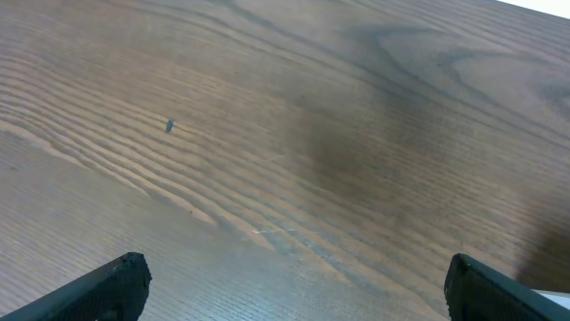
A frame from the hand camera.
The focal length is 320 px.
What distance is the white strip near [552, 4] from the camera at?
0.335 metres

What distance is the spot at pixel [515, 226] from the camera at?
0.280 metres

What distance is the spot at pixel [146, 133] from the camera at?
0.333 metres

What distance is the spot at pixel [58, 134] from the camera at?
0.340 metres

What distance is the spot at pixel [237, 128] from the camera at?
0.328 metres

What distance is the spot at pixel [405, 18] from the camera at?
0.355 metres

